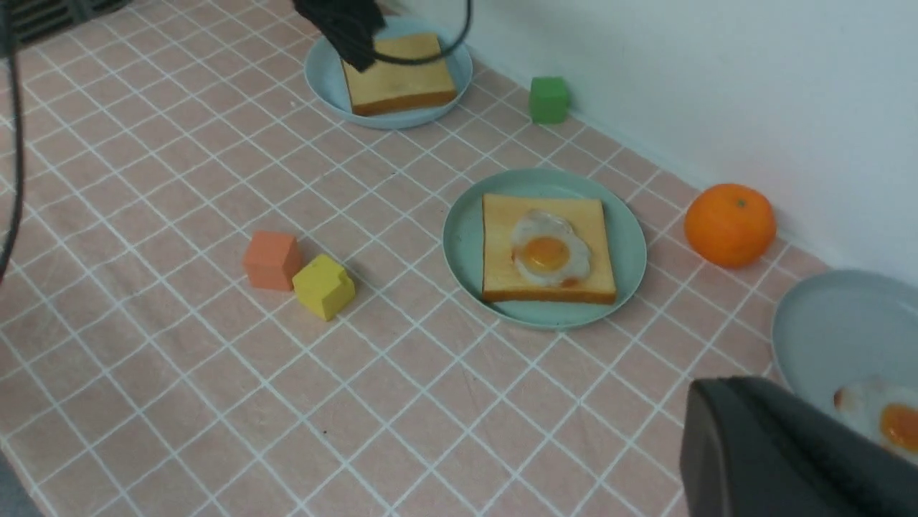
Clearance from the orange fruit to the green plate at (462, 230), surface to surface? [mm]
37

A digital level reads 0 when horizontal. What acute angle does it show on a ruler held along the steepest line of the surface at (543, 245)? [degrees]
8

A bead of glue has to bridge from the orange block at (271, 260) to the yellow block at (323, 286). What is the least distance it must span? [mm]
14

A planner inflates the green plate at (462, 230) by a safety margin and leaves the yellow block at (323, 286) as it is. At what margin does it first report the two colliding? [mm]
90

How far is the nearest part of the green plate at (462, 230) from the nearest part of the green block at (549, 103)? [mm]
91

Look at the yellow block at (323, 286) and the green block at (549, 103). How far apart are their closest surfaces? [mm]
296

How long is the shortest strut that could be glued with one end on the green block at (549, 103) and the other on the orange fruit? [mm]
186

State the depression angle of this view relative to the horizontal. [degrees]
52

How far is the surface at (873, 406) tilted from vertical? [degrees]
88

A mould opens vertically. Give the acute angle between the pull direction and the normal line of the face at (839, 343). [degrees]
1

